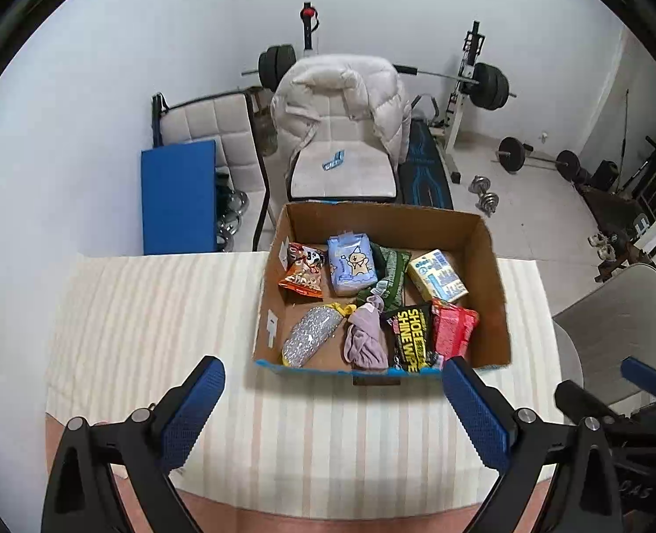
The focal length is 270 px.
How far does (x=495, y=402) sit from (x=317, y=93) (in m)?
1.18

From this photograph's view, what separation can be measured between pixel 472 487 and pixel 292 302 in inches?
17.02

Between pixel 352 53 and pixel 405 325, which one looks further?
pixel 352 53

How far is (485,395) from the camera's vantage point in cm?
7.4

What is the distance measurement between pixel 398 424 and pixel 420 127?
5.844ft

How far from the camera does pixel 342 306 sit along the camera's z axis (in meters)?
0.43

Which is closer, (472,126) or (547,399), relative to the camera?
(547,399)

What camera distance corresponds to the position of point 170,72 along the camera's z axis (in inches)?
28.86

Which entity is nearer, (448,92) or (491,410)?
(491,410)

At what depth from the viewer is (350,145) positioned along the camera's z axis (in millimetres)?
1126

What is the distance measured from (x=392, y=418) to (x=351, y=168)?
0.94m

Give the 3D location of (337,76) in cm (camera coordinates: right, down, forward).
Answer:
(3.5, -76.2, 89.0)

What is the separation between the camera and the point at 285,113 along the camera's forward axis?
40.24 inches

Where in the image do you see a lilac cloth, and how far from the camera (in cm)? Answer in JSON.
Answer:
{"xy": [366, 341], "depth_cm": 35.9}

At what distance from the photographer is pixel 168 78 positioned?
0.74m

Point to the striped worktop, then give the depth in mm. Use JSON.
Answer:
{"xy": [154, 315], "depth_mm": 442}

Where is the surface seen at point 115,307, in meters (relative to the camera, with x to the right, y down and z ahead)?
(-0.464, 0.082, 0.452)

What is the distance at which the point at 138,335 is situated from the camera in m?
0.42

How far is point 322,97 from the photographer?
984 mm
